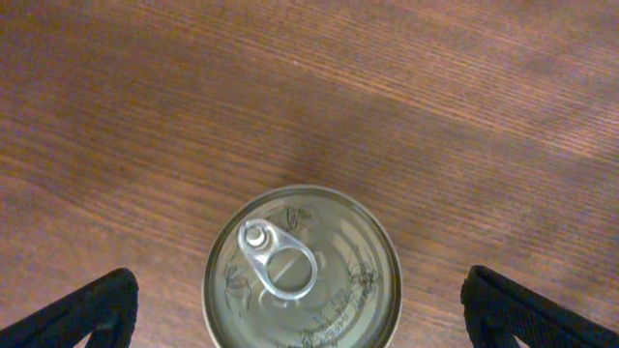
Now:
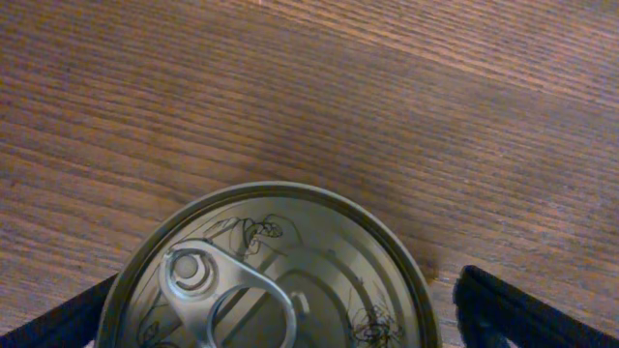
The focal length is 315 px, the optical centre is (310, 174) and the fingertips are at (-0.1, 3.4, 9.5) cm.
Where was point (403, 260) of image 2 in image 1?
[385, 240]
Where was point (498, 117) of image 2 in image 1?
[460, 147]
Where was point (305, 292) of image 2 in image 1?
[323, 252]
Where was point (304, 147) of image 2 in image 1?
[323, 164]
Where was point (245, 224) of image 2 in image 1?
[288, 211]
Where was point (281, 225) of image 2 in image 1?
[310, 212]
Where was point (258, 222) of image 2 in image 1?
[296, 210]
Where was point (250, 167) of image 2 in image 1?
[286, 176]
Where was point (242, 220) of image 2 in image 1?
[286, 208]
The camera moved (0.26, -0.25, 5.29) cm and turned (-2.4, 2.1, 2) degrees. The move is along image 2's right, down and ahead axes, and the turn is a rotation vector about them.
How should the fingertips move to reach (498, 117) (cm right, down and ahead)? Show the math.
Match in image 1: (460, 147)
Lens distortion: small
Corrected for the turn = (460, 147) rotated by (2.4, -2.1, -2) degrees = (446, 129)
Shift in x = 446 - 498 = -52 px
Pixels from centre = 446 - 310 = 136 px
Depth = (focal length * move right - pixels from centre * move ahead) / shift = (315 * 0.26 - 136 * 5.29) / (-52) = (81.9 - 719.44) / (-52) = -637.54 / (-52) = 12.3 cm
Right of the camera = (x - centre x) * depth / focal length = (498 - 310) * 12.3 / 315 = 7.3 cm
Down from the camera = (y - centre y) * depth / focal length = (117 - 174) * 12.3 / 315 = -2.2 cm
Offset = (right, down, depth) - fingertips = (7.3, -2.2, 12.3) - (-0.1, 3.4, 9.5) = (7.4, -5.6, 2.8) cm
Is that point where the fingertips would close? no
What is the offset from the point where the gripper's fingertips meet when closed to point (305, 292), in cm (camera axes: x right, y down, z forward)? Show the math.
Match in image 1: (323, 252)
Lens distortion: small
Corrected for the turn = (323, 252) rotated by (2.4, -2.1, -2) degrees = (314, 238)
Shift in y = 238 - 292 = -54 px
Pixels from centre = 238 - 174 = 64 px
Depth = (focal length * move down - pixels from centre * move ahead) / shift = (315 * (-0.25) - 64 * 5.29) / (-54) = (-78.75 - 338.56) / (-54) = -417.31 / (-54) = 7.7 cm
Right of the camera = (x - centre x) * depth / focal length = (305 - 310) * 7.7 / 315 = -0.1 cm
Down from the camera = (y - centre y) * depth / focal length = (292 - 174) * 7.7 / 315 = 2.9 cm
Offset = (right, down, depth) - fingertips = (-0.1, 2.9, 7.7) - (-0.1, 3.4, 9.5) = (0.0, -0.5, -1.8) cm
Is that point where the fingertips would close? maybe
